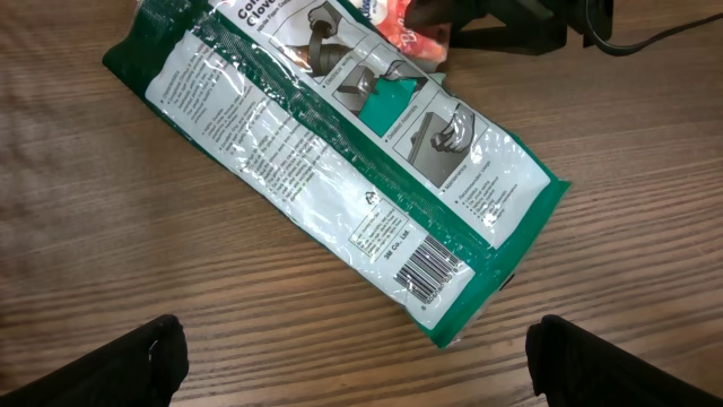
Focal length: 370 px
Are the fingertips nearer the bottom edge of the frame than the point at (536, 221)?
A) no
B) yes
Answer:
B)
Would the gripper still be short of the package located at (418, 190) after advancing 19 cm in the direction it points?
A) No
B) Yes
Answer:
A)
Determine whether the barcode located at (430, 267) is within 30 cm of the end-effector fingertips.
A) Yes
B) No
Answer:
A)
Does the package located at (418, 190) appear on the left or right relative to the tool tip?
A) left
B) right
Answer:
B)
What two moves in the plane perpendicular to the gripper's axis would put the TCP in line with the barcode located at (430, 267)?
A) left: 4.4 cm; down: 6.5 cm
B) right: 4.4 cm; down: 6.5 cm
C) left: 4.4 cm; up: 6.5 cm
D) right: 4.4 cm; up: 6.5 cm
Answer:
B)
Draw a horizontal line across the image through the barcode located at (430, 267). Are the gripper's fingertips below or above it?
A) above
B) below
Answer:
B)
